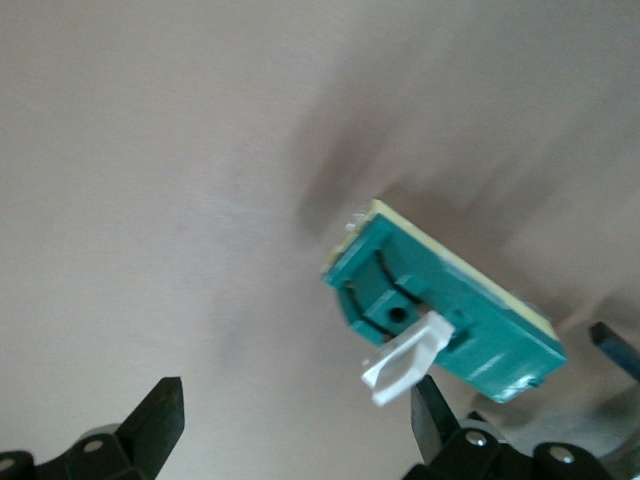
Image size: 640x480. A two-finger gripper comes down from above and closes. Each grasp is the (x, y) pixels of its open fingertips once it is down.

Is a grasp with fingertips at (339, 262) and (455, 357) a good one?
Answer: Yes

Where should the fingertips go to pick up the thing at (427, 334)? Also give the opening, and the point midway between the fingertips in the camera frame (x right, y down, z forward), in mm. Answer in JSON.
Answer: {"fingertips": [[348, 374], [465, 248]], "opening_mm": 84, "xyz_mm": [34, 34, 169]}

